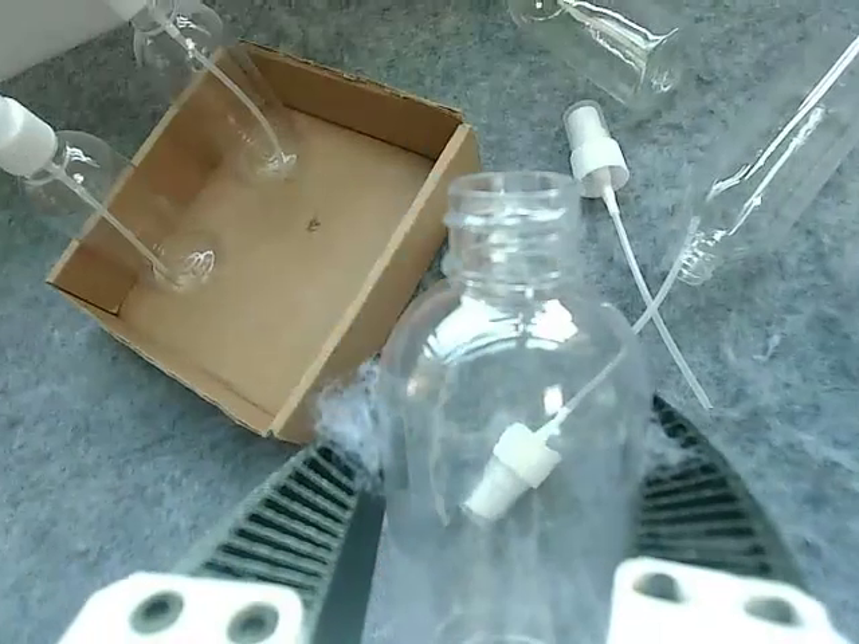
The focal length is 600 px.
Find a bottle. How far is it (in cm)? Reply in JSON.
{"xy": [70, 171], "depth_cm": 23.3}
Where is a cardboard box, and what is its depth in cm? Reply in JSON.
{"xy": [326, 251], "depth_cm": 29.9}
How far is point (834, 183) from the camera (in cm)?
25.0
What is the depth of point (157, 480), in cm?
27.9
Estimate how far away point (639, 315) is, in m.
0.251
